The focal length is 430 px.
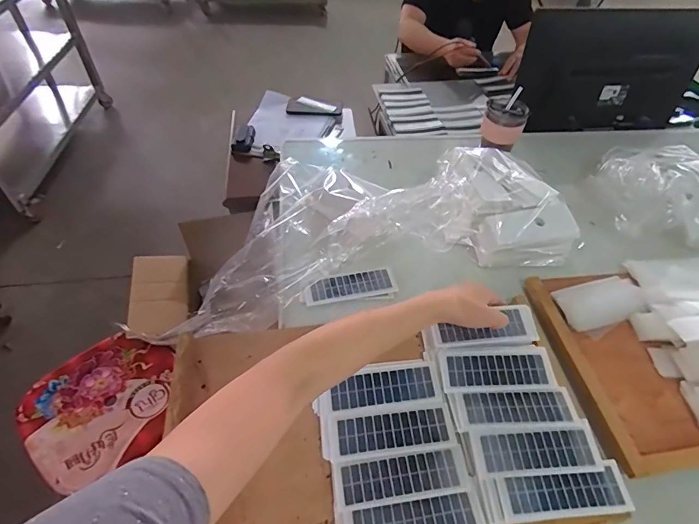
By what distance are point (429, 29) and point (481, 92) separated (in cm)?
44.1

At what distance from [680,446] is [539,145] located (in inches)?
28.00

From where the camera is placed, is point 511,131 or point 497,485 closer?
point 497,485

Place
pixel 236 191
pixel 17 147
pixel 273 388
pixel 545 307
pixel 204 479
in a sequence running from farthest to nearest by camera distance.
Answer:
pixel 17 147 → pixel 236 191 → pixel 545 307 → pixel 273 388 → pixel 204 479

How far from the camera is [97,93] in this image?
95.59 inches

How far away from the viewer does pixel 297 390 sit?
0.388 meters

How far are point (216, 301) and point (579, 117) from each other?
0.959 meters

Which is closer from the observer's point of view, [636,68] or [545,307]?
[545,307]

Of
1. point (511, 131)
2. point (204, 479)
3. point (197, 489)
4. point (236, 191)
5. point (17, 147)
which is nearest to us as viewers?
point (197, 489)

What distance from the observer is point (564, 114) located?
1.009 meters

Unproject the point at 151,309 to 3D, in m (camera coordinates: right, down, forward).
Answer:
(-0.450, 0.109, 1.001)

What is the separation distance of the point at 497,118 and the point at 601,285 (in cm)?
40.4

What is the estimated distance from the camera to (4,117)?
154.0 cm

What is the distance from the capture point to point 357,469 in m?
0.466

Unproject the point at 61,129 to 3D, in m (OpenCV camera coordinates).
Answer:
(-1.345, -0.621, 2.080)

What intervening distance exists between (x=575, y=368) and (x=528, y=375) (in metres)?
0.086

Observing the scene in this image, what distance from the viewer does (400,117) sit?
3.820 ft

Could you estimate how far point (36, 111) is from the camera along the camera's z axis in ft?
6.345

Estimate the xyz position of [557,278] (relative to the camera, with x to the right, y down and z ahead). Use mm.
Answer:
(345, 26, 683)

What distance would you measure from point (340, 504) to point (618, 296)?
1.670ft

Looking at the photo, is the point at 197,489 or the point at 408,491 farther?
the point at 408,491

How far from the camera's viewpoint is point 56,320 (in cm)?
154.4

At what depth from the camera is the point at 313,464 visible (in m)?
0.492
